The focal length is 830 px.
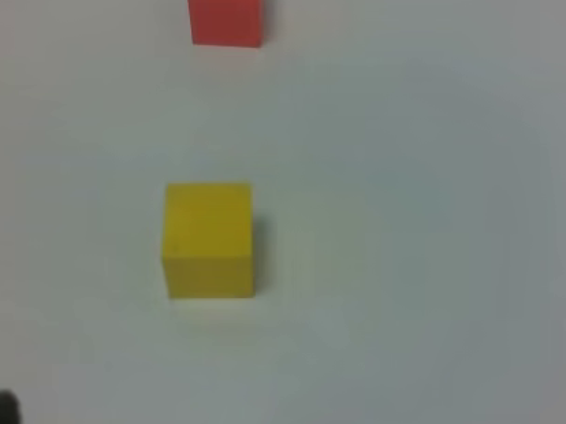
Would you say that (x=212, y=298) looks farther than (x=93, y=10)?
No

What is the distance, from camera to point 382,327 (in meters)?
0.377

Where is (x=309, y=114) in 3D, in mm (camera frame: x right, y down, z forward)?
(14, -53, 452)

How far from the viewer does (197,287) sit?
0.372 metres

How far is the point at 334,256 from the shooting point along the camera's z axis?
39.9 cm

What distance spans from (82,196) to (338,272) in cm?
13.3

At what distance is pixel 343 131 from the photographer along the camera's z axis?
0.446 metres

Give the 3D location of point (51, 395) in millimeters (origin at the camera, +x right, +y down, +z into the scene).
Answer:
(-98, 78, 353)

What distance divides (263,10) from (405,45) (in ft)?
0.287

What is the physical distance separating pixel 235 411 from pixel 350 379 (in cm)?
5.2

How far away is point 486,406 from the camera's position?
0.357 m

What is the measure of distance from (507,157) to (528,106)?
4.1cm

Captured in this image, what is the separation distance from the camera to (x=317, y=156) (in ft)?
1.427

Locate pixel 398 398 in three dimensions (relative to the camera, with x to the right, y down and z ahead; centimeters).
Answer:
(4.9, 8.0, 35.8)

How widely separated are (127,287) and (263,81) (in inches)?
5.81

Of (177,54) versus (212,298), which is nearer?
(212,298)

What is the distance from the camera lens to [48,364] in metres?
0.362

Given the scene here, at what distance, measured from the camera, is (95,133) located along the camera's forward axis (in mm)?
440

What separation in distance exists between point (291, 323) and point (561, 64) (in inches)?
9.03

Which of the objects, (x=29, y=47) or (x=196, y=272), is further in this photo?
(x=29, y=47)

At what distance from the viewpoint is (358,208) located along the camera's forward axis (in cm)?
41.6
